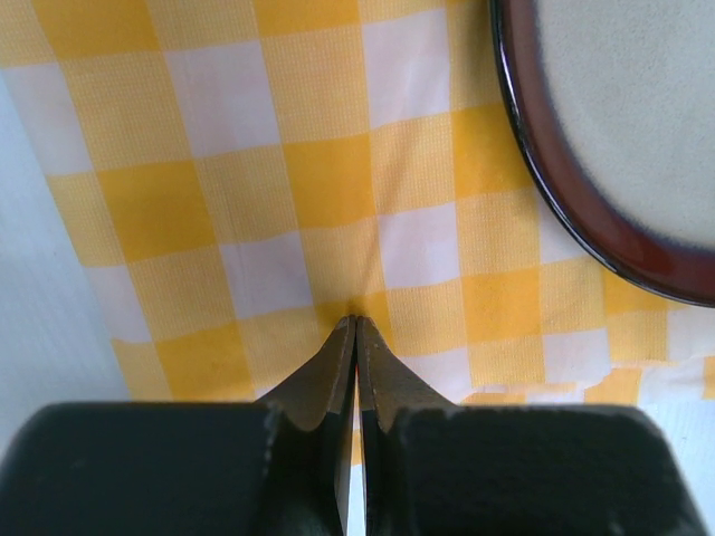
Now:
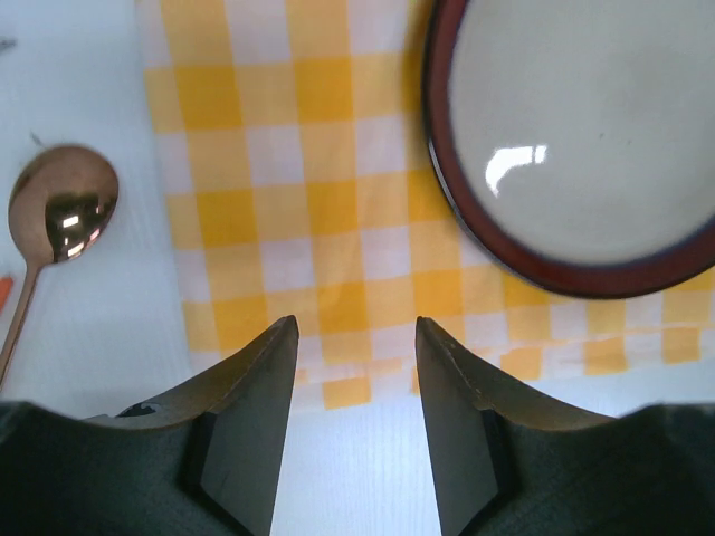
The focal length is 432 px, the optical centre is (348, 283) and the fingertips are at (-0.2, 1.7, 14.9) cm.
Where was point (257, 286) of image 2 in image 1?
[222, 312]
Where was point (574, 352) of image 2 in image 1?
[691, 369]
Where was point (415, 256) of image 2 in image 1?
[466, 249]
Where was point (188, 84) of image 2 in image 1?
out of view
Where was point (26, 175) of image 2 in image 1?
out of view
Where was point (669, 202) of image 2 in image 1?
out of view
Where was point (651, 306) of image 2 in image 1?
out of view
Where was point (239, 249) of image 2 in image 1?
[185, 258]
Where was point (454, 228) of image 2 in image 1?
[532, 202]
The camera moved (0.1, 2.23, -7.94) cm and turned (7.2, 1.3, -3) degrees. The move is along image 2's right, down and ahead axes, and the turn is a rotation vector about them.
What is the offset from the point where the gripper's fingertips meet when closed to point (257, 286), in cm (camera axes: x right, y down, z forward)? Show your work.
In image 1: (222, 312)
Lens distortion: small
Corrected for the turn = (222, 312) rotated by (-7.2, -1.3, 3) degrees = (206, 361)
Disparity in y = 361 − 286 = 75 px
Pixels from centre = 361 − 283 = 78 px
Depth = (focal length × move down − pixels from centre × move ahead) ÷ disparity = (432 × 2.23 − 78 × (-7.94)) ÷ 75 = (963.36 − (-619.32)) ÷ 75 = 1582.68 ÷ 75 = 21.1 cm
Right of the camera = (x − centre x) × depth ÷ focal length = (257 − 348) × 21.1 ÷ 432 = -4.4 cm
Down from the camera = (y − centre y) × depth ÷ focal length = (286 − 283) × 21.1 ÷ 432 = 0.1 cm
Offset = (right, down, depth) − fingertips = (-4.4, 0.1, 21.1) − (-0.2, 1.7, 14.9) = (-4.2, -1.6, 6.2) cm
Would the fingertips close on that exact spot? no
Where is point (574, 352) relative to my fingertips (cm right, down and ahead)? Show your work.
In image 1: (691, 369)
Lens distortion: small
Corrected for the turn = (691, 369) rotated by (-7.2, -1.3, 3) degrees = (681, 443)
Disparity in x = 681 − 574 = 107 px
Pixels from centre = 681 − 348 = 333 px
Depth = (focal length × move right − pixels from centre × move ahead) ÷ disparity = (432 × 0.1 − 333 × (-7.94)) ÷ 107 = (43.2 − (-2644.02)) ÷ 107 = 2687.22 ÷ 107 = 25.1 cm
Right of the camera ≈ 13.5 cm
Down from the camera ≈ 4.0 cm
Offset = (right, down, depth) − fingertips = (13.5, 4.0, 25.1) − (-0.2, 1.7, 14.9) = (13.7, 2.3, 10.2) cm
Would the fingertips close on that exact spot? no
